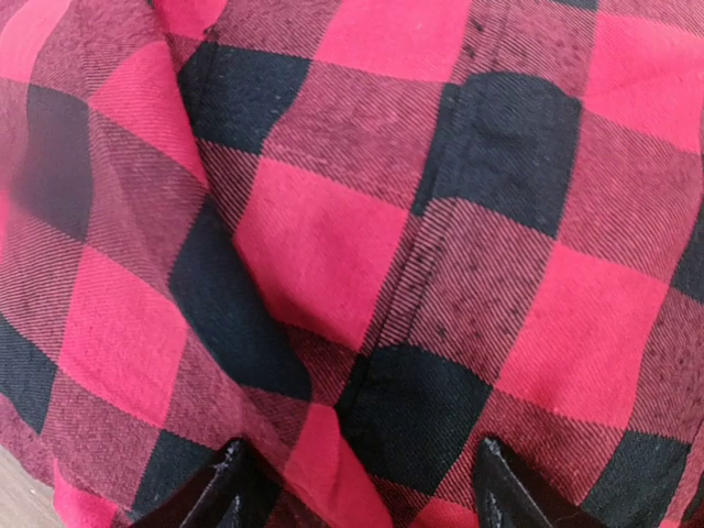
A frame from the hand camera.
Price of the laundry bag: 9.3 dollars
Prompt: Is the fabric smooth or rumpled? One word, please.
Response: Rumpled

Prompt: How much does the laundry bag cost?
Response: The laundry bag costs 9.3 dollars.

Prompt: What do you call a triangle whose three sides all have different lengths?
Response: A scalene triangle

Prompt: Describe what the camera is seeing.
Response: A checked fabric in red and black fills nearly the whole view, with folds and a stitched seam running through it. Two dark gripper fingertips show at the bottom edge, and a bit of a pale surface is visible in the lower left corner.

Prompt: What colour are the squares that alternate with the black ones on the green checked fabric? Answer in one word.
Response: Red

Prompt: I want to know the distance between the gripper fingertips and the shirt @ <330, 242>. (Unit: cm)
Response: It measures 6.0 centimeters.

